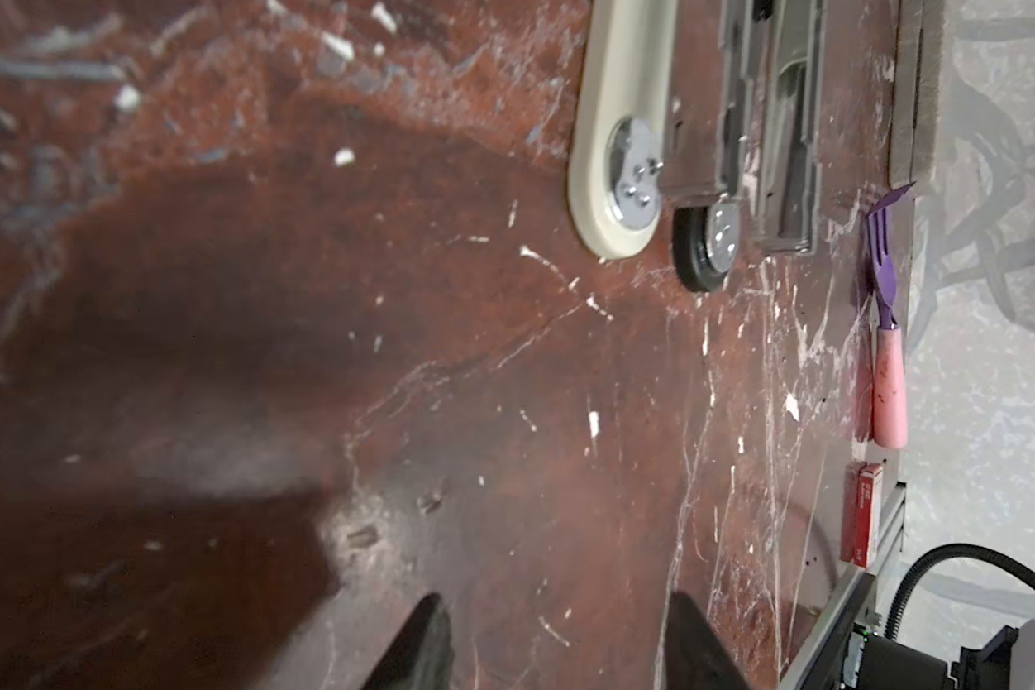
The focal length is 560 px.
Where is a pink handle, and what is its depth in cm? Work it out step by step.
Position in the image: (886, 370)
Edges: (890, 329), (890, 448)
Apparent size = 448 - 329 = 119 px
Real size ~ 9.9 cm
Distance = focal length * real size / apparent size = 560 * 9.9 / 119 = 46.6 cm
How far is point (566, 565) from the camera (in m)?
0.155
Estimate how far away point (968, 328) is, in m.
0.624
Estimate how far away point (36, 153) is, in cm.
6.7
